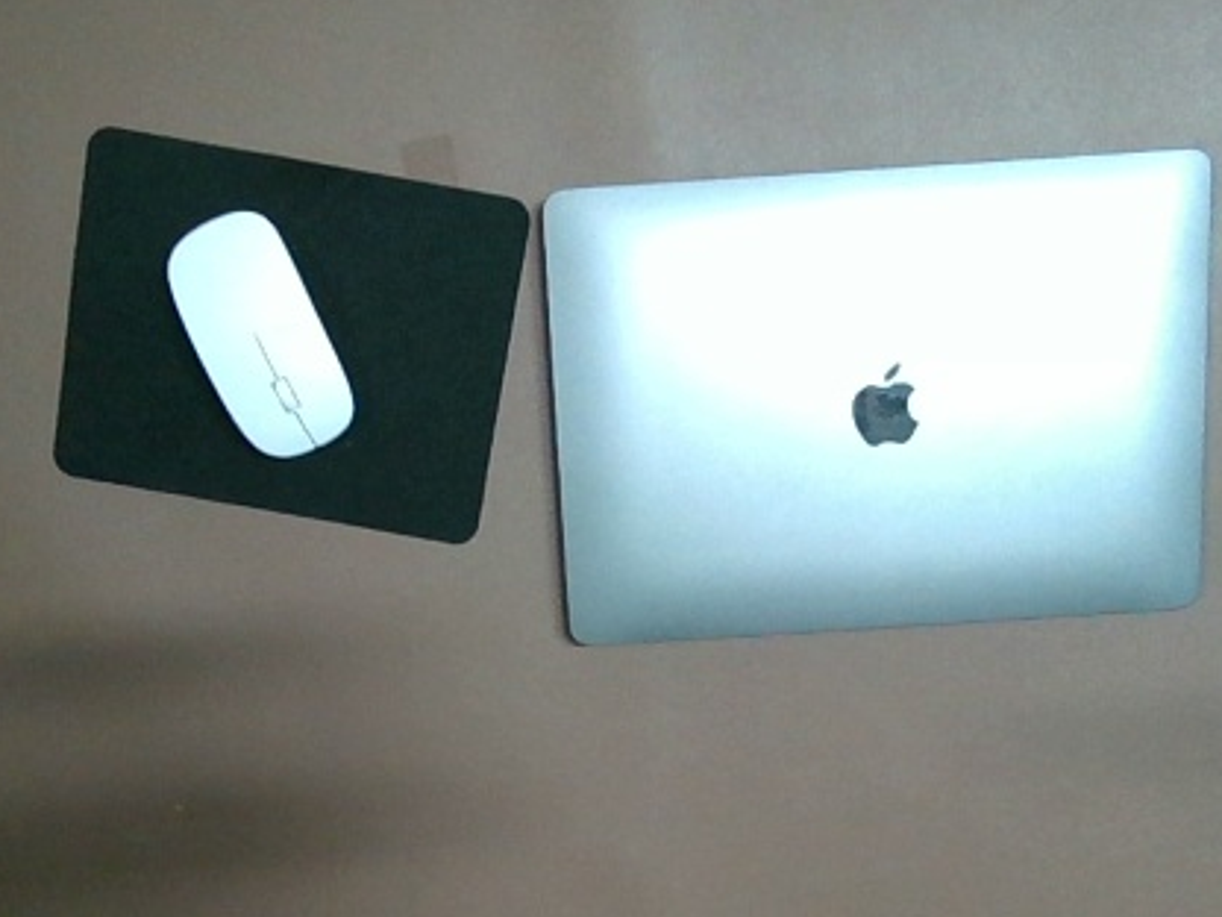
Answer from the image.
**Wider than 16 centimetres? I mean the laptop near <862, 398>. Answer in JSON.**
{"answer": true}

